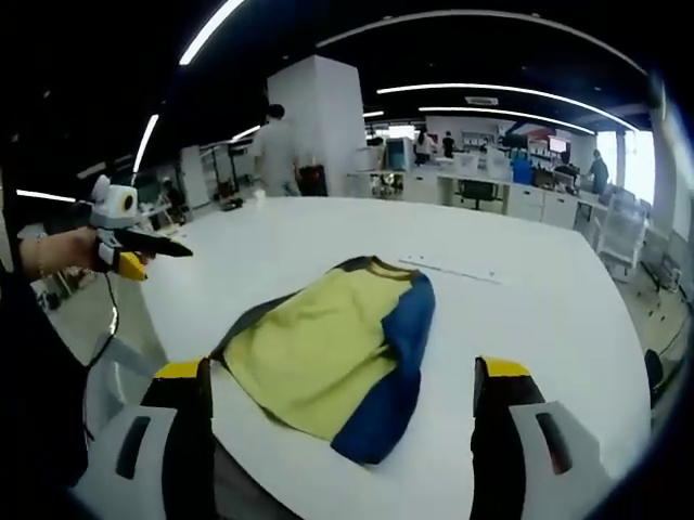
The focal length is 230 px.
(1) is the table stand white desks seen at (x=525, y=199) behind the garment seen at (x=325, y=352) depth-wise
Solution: yep
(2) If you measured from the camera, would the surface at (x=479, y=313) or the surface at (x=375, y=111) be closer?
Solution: The surface at (x=479, y=313), by the look of it.
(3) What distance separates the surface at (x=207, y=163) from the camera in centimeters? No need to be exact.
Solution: About 559 cm.
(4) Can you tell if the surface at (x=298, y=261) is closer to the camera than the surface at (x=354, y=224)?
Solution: yep
